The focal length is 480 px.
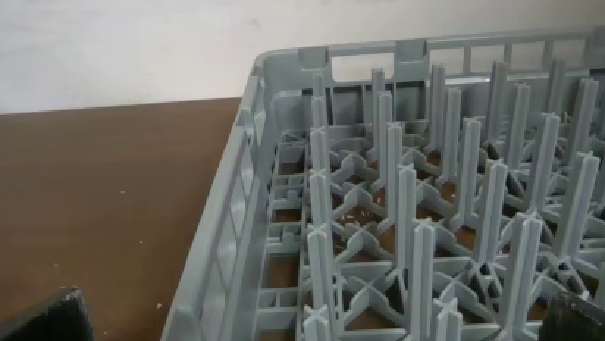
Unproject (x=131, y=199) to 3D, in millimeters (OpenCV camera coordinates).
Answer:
(-162, 27, 460)

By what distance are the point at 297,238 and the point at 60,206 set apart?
24.5 cm

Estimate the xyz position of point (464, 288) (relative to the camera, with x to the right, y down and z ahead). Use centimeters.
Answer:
(9.9, 7.2, 29.3)

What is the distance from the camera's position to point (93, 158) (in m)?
0.535

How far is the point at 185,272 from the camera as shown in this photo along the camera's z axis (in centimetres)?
21.7

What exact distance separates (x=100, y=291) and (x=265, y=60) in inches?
9.60

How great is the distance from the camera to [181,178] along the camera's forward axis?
1.582 feet

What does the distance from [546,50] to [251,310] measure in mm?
366

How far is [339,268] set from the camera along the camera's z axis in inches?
12.72

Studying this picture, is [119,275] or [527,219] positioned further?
[119,275]

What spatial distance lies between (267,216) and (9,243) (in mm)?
229

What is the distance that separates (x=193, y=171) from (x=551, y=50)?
37.2 cm

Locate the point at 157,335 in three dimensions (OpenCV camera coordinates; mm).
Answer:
(-94, 107, 319)

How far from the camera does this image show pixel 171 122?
59.0cm

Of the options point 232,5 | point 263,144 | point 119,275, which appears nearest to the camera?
point 119,275

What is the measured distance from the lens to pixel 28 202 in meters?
0.471

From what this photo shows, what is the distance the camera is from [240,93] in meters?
0.631

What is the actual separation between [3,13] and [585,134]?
65.7cm

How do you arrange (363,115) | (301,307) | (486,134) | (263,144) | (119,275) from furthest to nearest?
(363,115) > (486,134) > (263,144) > (119,275) > (301,307)

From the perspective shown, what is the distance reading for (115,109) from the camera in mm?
641

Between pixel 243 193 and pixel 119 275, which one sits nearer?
pixel 243 193

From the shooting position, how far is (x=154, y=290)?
35.5 cm
